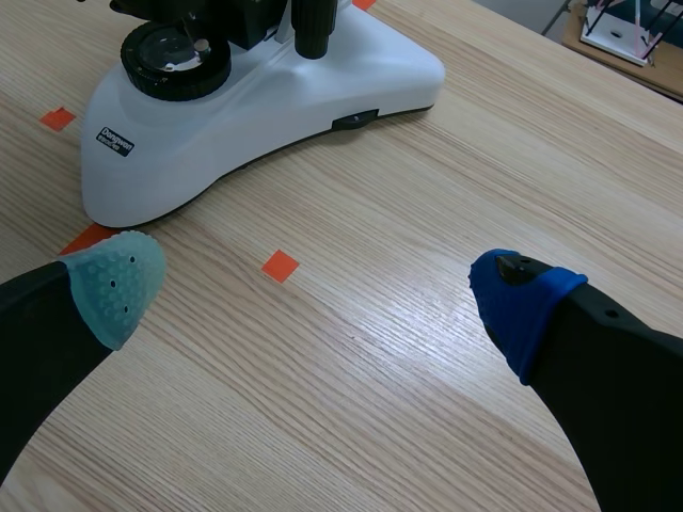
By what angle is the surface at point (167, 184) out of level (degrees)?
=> 76
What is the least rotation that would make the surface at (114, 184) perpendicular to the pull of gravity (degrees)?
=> 59
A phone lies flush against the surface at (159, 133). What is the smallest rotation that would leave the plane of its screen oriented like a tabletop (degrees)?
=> 24
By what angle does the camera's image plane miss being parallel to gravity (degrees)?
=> 64
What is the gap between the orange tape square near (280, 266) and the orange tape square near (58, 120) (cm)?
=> 19.6
